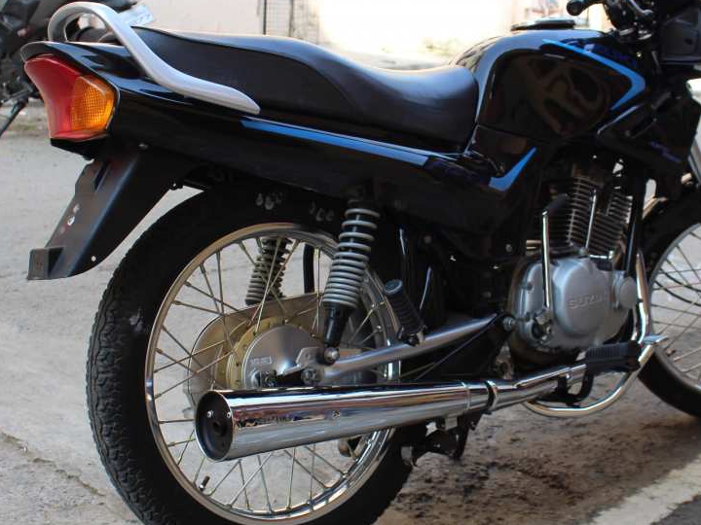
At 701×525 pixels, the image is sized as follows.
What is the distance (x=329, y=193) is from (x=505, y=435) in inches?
56.0

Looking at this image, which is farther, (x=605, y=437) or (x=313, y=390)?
(x=605, y=437)

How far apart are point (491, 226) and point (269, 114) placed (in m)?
0.68

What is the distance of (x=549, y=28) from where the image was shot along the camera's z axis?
3.18 metres

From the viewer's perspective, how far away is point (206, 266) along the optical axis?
2.95 metres

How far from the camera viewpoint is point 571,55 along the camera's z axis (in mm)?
3143

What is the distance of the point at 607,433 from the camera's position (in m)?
3.93

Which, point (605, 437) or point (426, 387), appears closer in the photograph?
point (426, 387)

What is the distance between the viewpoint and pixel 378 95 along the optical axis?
2.80m

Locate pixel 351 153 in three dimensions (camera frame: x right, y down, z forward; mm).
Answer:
(4, -246, 2738)

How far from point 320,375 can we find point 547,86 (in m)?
0.95

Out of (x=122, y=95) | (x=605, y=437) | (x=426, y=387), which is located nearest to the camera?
(x=122, y=95)

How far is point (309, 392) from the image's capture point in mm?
2743

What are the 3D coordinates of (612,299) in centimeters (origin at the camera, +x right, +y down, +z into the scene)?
(72, 10, 331)

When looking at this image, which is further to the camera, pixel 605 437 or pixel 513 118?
pixel 605 437

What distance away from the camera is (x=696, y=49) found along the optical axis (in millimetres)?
3319

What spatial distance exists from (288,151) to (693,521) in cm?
154

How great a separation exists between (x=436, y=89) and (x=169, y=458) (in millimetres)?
1070

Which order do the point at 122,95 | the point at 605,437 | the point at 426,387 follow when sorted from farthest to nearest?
1. the point at 605,437
2. the point at 426,387
3. the point at 122,95

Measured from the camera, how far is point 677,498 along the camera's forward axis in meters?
3.40

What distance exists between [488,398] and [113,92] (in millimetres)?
1186

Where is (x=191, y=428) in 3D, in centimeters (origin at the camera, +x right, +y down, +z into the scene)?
(-47, 49, 361)

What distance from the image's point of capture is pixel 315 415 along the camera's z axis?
2.72 meters
